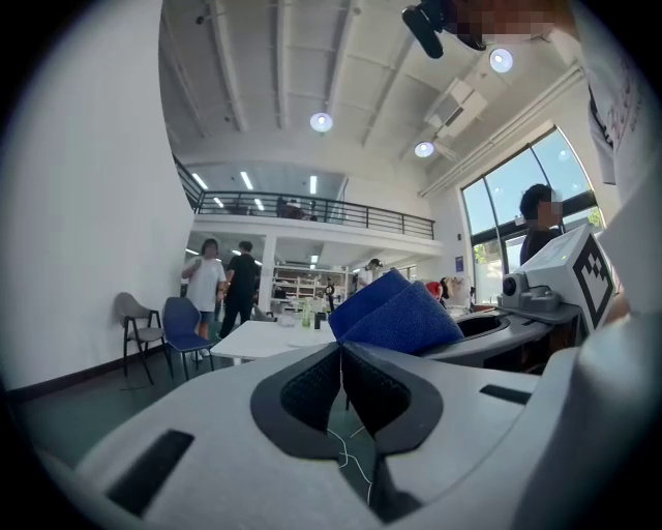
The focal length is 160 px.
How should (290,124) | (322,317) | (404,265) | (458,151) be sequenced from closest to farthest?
1. (322,317)
2. (458,151)
3. (290,124)
4. (404,265)

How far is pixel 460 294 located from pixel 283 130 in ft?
24.65

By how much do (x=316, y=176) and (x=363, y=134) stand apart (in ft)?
7.97

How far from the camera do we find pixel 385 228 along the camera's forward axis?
4747 mm

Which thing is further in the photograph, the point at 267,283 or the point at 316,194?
the point at 316,194

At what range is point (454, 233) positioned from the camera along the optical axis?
4199 mm

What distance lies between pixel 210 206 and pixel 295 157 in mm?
3093

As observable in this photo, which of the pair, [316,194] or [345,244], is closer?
[345,244]

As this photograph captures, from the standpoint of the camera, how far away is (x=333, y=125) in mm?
4169

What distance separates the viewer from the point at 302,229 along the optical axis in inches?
156.22

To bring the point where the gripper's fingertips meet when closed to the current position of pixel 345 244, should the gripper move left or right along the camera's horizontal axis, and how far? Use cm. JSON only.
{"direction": "right", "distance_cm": 23.7}

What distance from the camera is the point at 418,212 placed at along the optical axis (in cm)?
518.4

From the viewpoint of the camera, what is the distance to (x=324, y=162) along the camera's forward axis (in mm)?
4553

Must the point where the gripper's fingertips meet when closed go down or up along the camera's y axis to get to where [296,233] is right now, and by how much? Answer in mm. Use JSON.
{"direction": "up", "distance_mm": 862}

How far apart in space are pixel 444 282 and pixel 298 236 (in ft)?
14.12

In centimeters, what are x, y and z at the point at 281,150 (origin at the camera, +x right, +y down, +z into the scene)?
(-179.6, -370.8, 427.8)

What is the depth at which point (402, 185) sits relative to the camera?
5.13 meters

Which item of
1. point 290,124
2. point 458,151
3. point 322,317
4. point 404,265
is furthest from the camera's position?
point 404,265

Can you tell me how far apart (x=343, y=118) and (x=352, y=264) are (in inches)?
215.54

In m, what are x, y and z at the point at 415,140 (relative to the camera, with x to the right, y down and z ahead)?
(2.477, -3.963, 3.905)

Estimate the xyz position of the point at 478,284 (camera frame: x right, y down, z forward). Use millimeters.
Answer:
(3981, 549, 3532)

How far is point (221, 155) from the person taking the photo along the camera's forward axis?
3.85 metres

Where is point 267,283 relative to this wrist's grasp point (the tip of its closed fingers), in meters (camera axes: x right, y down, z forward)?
(-1.695, 0.392, 3.481)

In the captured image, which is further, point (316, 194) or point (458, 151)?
point (316, 194)

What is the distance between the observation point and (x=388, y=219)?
190.97 inches

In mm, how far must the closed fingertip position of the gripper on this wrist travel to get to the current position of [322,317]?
1090

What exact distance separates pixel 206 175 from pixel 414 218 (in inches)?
341.10
